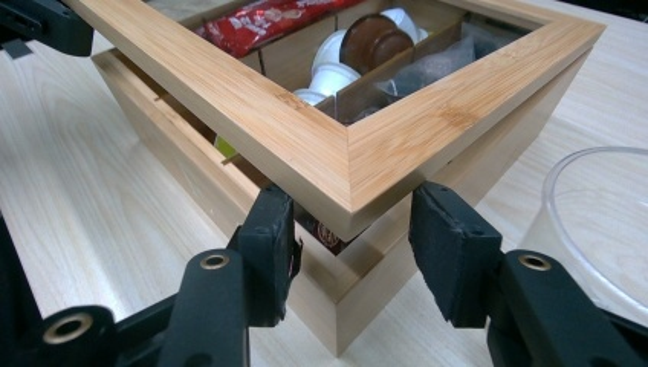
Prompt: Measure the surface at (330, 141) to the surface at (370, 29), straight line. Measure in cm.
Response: around 15.8 cm

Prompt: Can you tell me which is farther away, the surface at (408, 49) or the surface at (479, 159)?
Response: the surface at (408, 49)

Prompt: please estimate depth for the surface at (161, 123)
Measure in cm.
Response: around 17.2 cm

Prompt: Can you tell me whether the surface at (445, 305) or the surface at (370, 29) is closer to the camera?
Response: the surface at (445, 305)

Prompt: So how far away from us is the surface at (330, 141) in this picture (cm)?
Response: around 9.2 cm

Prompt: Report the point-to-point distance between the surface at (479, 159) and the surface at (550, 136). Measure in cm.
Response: around 16.0 cm

